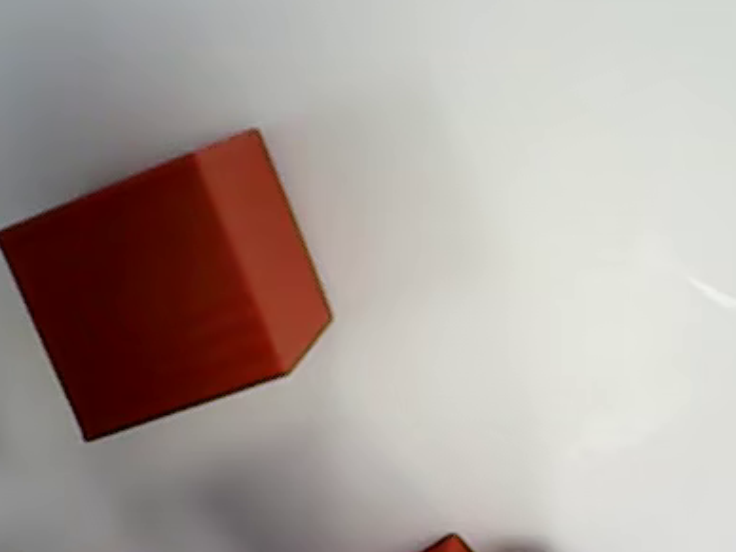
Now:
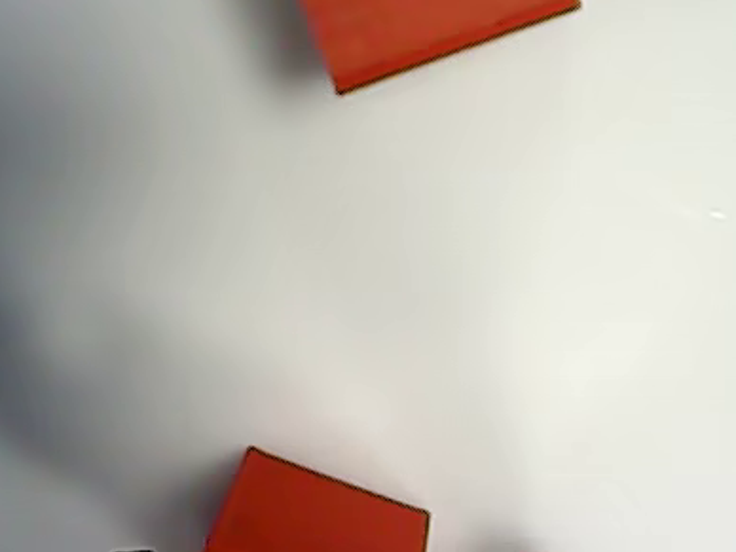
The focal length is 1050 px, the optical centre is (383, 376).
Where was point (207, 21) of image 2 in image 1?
[16, 336]
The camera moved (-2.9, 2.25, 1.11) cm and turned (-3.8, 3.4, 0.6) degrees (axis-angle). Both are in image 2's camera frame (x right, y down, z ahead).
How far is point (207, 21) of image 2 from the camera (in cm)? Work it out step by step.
Same point in image 1: (16, 336)
Lens distortion: too large to triangulate
Estimated depth ≈ 9.1 cm
